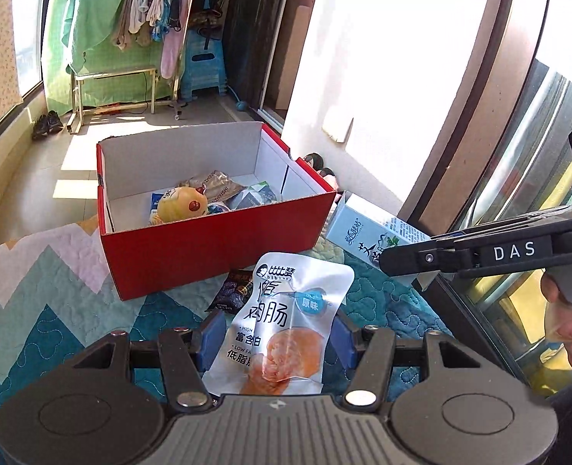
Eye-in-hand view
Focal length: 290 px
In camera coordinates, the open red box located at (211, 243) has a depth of 30.2 centimeters.
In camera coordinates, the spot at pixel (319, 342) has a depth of 12.0 centimeters.
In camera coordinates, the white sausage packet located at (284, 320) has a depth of 12.5 centimeters.
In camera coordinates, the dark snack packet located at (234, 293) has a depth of 30.2 centimeters.
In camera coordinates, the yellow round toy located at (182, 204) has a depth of 32.7 centimeters.
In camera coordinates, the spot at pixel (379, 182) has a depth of 85.5 centimeters.
